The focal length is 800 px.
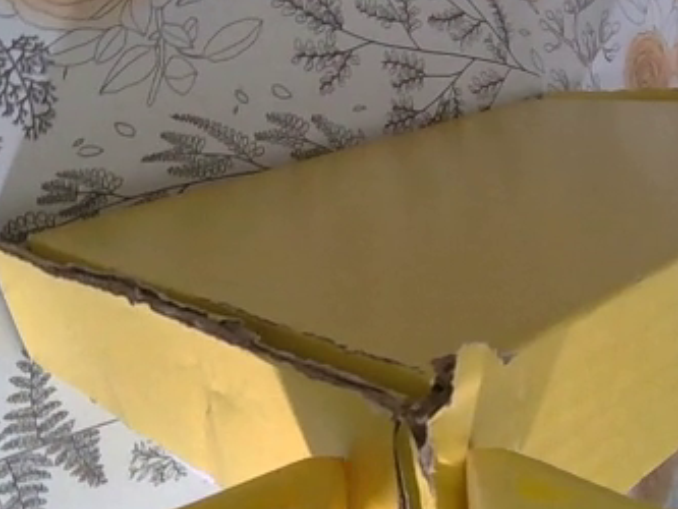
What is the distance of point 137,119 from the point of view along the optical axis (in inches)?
7.87

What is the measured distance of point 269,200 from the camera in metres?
0.18

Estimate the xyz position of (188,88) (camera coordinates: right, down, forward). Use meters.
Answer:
(-0.039, -0.043, 0.207)

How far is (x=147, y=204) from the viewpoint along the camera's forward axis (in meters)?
0.20

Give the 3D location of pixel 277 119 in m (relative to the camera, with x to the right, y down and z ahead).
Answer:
(-0.017, -0.039, 0.226)

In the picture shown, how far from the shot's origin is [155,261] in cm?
14.8

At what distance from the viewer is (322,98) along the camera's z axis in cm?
23.4

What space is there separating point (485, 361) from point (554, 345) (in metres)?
0.01

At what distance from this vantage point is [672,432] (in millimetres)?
127

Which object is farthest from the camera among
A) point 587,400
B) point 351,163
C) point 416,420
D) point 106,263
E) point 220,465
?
point 351,163

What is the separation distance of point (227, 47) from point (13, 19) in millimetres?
55

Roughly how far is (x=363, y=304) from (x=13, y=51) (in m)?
0.11

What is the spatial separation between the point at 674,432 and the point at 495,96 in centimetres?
17.8

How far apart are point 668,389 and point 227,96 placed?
13.9 centimetres

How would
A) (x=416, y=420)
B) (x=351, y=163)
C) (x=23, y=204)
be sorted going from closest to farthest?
1. (x=416, y=420)
2. (x=23, y=204)
3. (x=351, y=163)

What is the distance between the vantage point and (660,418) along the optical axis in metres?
0.12

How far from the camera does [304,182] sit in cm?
19.8

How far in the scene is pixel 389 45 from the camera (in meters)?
0.25

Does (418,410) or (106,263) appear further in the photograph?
(106,263)

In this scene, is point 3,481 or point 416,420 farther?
point 3,481

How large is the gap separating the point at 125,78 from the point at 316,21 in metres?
0.06

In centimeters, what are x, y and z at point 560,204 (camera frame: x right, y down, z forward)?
(4.2, -1.0, 14.9)

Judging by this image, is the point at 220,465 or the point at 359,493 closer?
the point at 359,493
